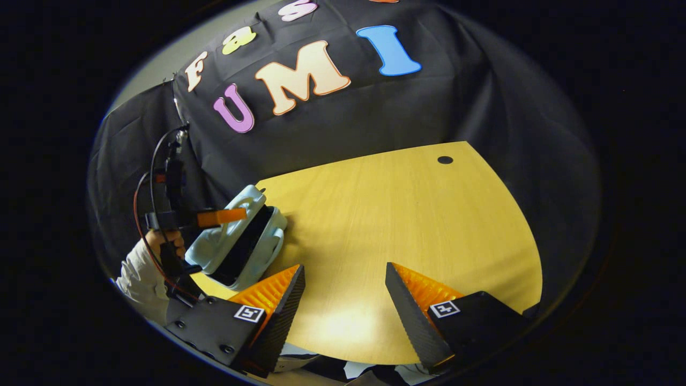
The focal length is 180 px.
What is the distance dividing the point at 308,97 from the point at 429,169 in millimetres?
599

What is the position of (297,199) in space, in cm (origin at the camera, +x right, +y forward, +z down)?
(-18.1, 66.4, 0.5)

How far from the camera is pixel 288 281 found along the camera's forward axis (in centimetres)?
11.7

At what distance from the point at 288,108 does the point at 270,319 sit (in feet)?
2.75

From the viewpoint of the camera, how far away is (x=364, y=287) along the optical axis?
0.30 meters

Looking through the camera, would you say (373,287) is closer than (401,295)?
No

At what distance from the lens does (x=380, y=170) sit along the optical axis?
63.7 cm

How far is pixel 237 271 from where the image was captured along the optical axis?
306 mm

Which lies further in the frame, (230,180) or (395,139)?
(230,180)

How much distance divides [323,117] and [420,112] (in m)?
0.42

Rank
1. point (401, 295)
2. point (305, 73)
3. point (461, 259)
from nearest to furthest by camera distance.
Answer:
point (401, 295)
point (461, 259)
point (305, 73)

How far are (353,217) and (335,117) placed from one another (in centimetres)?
50.9

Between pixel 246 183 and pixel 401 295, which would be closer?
pixel 401 295

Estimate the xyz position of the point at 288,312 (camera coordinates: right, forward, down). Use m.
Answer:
(-0.037, 0.087, 0.089)

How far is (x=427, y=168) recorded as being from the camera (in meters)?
0.55

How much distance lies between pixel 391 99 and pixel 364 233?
0.59 metres

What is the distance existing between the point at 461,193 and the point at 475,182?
0.269 feet

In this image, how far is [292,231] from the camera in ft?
1.65

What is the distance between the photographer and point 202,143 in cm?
87.1

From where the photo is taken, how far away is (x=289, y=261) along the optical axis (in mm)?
405

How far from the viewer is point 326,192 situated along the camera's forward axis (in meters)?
0.63

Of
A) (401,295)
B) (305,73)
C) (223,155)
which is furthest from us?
(223,155)

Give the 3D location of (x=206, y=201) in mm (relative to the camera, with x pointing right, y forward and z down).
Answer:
(-976, 933, 26)
